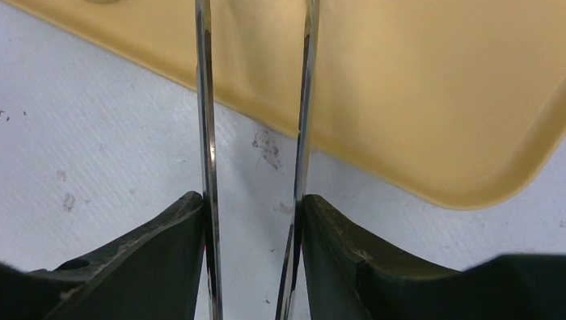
Which is further into the scene, the surface at (22, 151) or the surface at (442, 302)?
=> the surface at (22, 151)
What's the distance between the surface at (322, 55) and the surface at (104, 14)? No need to be exact. Say it as you would aloud.
=> eleven centimetres
depth of the surface at (322, 55)
No need to be exact. Say it as you would aloud.
=> seventeen centimetres
